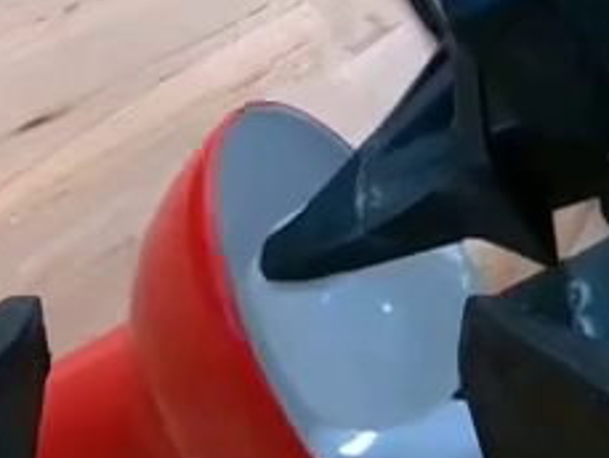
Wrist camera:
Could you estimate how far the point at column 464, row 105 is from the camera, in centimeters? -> I'd estimate 14.9 cm.
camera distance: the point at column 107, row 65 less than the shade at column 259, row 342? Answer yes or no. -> no
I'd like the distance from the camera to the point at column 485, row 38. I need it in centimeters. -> 12.2 cm.
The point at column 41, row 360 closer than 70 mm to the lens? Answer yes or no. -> no
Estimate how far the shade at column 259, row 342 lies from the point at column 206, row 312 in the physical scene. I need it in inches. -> It comes to 0.7 in.
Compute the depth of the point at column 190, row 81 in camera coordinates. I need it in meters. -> Somewhere near 0.420 m.
